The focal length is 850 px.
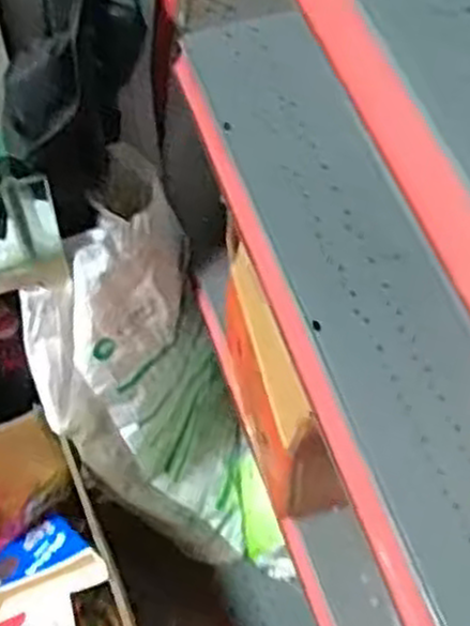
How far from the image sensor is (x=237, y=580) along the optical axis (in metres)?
1.226

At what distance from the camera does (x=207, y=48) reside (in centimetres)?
79.3

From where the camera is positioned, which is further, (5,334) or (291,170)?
(5,334)

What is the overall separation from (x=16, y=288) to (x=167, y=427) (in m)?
0.309

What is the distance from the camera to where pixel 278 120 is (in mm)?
745

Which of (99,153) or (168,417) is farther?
(168,417)

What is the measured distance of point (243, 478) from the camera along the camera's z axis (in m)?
1.232

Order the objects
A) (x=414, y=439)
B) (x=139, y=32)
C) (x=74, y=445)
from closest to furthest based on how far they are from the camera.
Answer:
1. (x=414, y=439)
2. (x=139, y=32)
3. (x=74, y=445)

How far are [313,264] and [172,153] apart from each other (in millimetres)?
467

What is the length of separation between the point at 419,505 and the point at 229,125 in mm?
362

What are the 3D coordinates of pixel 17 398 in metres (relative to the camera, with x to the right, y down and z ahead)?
(-0.326, 0.129, 1.263)

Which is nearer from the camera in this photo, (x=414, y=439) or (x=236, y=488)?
(x=414, y=439)

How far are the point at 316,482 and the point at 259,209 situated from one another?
0.926 ft

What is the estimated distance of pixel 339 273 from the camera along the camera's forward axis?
2.160ft

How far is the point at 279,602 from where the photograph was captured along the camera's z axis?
3.912 feet

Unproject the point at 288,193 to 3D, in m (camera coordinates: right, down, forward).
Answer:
(0.043, -0.096, 0.699)

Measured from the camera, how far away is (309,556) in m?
0.835

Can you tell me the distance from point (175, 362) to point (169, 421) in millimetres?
100

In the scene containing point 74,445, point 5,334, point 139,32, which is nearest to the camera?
point 139,32

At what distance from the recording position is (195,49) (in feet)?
2.603

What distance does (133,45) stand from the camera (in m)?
0.914

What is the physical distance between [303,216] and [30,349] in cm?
44.5

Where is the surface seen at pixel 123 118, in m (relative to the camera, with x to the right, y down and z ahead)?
(-0.125, -0.218, 0.972)
